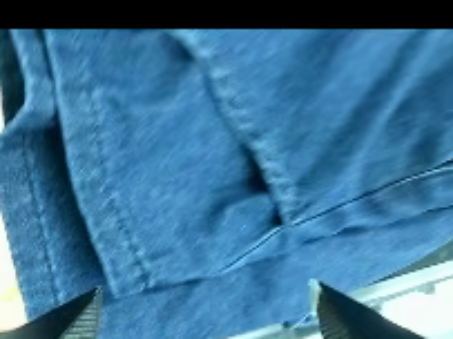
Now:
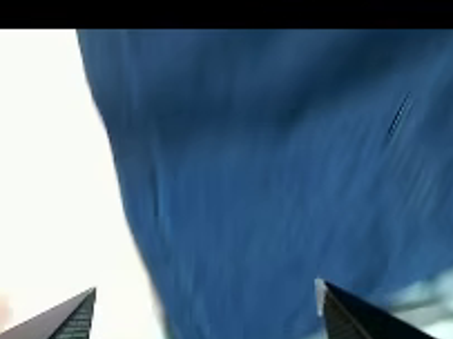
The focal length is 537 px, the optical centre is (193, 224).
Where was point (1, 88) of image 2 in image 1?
out of view
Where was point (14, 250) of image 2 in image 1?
out of view
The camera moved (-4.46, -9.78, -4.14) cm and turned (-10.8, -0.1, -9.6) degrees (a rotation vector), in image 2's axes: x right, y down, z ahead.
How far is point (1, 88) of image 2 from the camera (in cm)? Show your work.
In image 1: out of view, so can't triangulate
Estimated depth ≈ 23.3 cm
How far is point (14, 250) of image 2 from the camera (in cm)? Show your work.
In image 1: out of view, so can't triangulate
Estimated depth ≈ 26.6 cm
